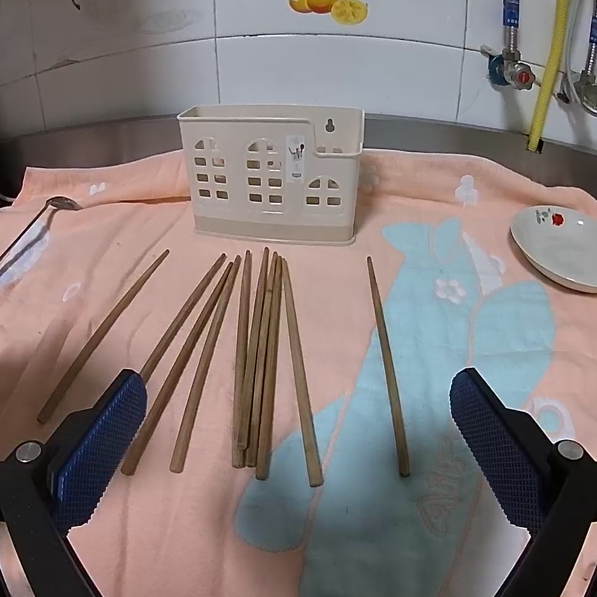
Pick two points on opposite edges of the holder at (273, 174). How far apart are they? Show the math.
True size ~ 15.4 cm
Edges: (264, 239), (272, 105)
Apparent size = sqrt((272 - 264)**2 + (239 - 105)**2) = 134 px
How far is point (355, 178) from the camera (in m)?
0.381
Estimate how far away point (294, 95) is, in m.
0.473
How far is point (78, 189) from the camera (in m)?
0.537
